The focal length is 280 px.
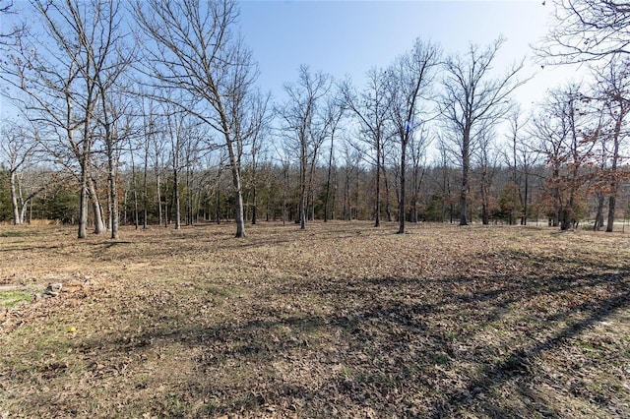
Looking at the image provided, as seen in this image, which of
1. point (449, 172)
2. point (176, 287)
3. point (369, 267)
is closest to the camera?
point (176, 287)

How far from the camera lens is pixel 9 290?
5777 millimetres

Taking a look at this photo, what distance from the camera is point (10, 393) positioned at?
3.08 meters

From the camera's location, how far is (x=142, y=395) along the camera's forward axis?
308 cm

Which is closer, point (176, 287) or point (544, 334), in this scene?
point (544, 334)

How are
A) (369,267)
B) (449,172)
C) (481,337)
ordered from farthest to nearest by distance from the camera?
(449,172), (369,267), (481,337)

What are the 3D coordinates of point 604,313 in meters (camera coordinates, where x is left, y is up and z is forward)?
(-5.44, -1.95, 5.16)

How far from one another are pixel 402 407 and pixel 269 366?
1698 mm

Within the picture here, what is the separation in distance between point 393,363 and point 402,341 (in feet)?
2.02

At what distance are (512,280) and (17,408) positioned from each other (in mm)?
9126

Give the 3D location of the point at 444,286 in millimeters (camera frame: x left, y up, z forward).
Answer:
(-3123, -1865, 6645)

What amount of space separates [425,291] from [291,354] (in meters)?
3.78

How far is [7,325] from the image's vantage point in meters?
4.53

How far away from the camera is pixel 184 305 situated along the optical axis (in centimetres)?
561

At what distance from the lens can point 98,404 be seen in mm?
2947

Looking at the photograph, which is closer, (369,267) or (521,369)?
(521,369)

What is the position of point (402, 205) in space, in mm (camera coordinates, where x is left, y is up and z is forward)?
(-5082, 258, 16062)

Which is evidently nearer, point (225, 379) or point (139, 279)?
point (225, 379)

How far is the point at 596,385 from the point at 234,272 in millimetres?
7476

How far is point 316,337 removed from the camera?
4391 millimetres

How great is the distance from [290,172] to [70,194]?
2525 centimetres

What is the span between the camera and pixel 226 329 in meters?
4.62

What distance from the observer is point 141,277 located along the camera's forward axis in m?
7.51
